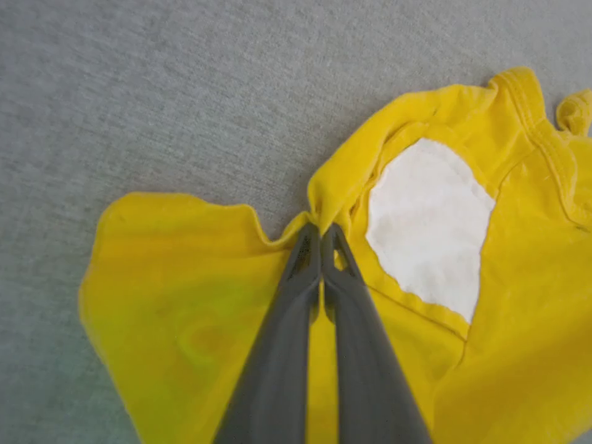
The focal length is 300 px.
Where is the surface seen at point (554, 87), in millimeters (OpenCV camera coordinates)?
(154, -81, 164)

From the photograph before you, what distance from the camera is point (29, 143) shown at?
82 mm

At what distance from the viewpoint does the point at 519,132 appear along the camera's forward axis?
0.133m

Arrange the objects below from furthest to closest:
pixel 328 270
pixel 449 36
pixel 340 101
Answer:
pixel 449 36 → pixel 340 101 → pixel 328 270

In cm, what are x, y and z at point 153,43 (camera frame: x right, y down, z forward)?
(-4.4, -5.5, 9.1)

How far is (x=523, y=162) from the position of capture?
0.138m

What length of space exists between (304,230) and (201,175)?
3.7 centimetres

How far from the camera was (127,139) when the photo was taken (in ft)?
0.293

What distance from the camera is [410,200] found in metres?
0.120

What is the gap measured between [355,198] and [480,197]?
2.72 inches

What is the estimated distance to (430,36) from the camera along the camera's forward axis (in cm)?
12.8

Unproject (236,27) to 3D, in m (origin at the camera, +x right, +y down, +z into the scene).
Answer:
(-0.020, -0.066, 0.099)

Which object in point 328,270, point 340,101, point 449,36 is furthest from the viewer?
point 449,36

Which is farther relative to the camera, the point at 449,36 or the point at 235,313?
the point at 449,36

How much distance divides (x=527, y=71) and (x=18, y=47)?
7.85 inches

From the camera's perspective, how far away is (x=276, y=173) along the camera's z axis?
10.4 centimetres

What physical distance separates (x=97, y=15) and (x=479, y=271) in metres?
0.171

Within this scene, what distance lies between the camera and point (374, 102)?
4.59 inches

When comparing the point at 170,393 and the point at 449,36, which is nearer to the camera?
the point at 170,393

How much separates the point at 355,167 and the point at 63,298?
0.097 meters

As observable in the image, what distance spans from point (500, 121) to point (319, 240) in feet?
0.362

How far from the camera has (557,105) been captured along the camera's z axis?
0.538 ft
